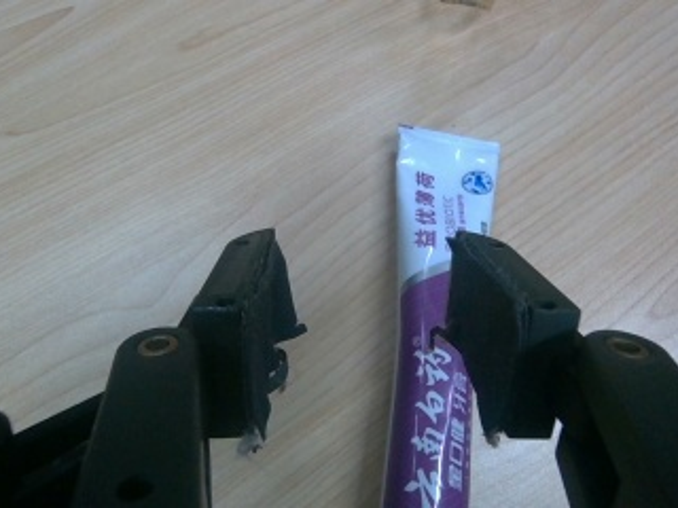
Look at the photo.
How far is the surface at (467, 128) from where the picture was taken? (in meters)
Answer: 0.214 meters.
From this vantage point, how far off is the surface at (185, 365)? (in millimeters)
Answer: 67 millimeters.
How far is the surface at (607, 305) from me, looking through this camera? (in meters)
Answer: 0.192 meters.
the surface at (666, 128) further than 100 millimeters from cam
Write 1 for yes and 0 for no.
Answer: 1
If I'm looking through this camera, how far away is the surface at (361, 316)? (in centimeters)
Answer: 18.8 centimeters.
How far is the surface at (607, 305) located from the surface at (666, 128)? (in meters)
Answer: 0.093 meters.
